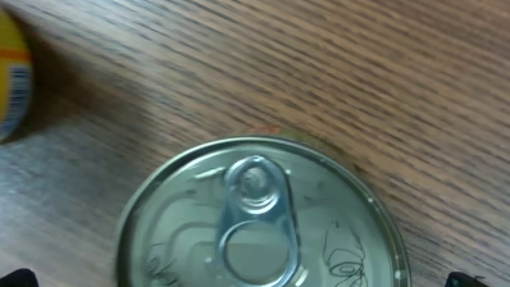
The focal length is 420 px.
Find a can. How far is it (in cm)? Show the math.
Position in the image: (263, 267)
Edge pixels: (117, 252), (405, 252)
Span in pixels = 405 − 117 = 288 px
True span ≈ 7.5 cm
Depth = focal length × true span ÷ span in pixels = 420 × 7.5 ÷ 288 = 10.9 cm
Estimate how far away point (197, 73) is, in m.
0.13
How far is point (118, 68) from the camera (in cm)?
13.7
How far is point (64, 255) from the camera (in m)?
0.15
